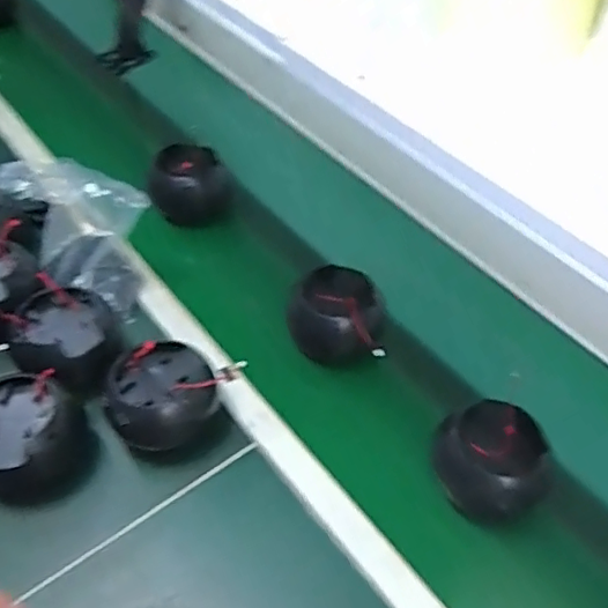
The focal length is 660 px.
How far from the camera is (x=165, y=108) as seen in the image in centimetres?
142.4

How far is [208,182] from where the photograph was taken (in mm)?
1039

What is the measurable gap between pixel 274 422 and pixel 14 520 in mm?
312

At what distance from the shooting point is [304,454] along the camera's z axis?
32.17 inches

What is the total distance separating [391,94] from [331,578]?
1.604 ft

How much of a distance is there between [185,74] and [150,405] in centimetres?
78.7

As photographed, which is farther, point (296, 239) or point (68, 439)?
point (296, 239)

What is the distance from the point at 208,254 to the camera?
113.4 cm

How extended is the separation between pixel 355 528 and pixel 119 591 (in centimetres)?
26.1

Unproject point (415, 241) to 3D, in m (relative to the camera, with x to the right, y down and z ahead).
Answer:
(0.196, -0.110, 1.143)

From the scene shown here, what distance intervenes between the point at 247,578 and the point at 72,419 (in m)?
0.290

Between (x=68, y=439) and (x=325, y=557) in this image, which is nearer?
(x=325, y=557)

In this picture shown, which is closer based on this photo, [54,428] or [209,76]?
[54,428]

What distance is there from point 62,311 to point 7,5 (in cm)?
108.2

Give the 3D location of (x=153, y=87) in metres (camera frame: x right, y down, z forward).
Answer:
(-0.307, -0.442, 1.367)

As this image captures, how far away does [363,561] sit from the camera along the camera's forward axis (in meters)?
0.715

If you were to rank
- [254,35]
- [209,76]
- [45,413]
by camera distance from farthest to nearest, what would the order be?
[209,76] > [45,413] > [254,35]

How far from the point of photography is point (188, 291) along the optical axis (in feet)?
3.863

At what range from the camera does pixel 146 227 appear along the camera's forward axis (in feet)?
3.584

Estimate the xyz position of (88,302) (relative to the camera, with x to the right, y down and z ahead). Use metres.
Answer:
(-0.276, -0.002, 0.858)

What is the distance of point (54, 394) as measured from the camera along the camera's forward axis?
763 millimetres

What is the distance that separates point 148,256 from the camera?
3.710 ft

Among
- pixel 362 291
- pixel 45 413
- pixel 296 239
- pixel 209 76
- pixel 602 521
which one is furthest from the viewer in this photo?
pixel 209 76
